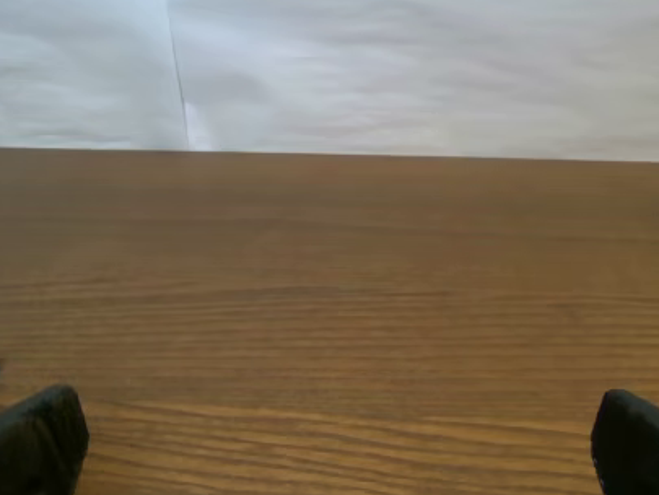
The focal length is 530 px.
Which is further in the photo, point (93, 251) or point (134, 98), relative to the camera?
point (134, 98)

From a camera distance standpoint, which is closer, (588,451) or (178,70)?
(588,451)

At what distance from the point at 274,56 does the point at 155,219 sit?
0.727ft

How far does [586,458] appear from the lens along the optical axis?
11.30 inches

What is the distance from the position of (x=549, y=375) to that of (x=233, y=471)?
20.3cm

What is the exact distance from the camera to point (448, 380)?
0.336 m

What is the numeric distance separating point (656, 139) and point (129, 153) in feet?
2.015

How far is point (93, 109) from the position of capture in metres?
0.639

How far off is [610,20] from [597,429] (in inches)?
21.95

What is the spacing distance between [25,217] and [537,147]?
55.1 centimetres

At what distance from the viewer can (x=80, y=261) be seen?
1.487 feet

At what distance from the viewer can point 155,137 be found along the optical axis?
2.137ft

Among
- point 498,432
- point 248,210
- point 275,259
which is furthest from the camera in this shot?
point 248,210

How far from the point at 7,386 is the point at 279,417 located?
175 mm

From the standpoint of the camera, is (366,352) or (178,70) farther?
(178,70)

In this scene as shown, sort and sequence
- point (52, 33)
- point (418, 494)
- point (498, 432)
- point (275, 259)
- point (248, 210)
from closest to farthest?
point (418, 494), point (498, 432), point (275, 259), point (248, 210), point (52, 33)

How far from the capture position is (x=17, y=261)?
454 millimetres

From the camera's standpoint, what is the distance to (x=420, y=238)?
477mm

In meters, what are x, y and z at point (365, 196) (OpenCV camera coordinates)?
(0.037, -0.053, 0.548)

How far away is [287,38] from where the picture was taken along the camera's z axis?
0.572m

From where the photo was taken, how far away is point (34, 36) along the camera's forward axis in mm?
597

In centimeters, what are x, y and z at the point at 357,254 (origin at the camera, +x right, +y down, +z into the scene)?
(2.4, 0.6, 45.8)

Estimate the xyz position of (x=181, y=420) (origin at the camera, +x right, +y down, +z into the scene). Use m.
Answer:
(-0.086, 0.101, 0.312)
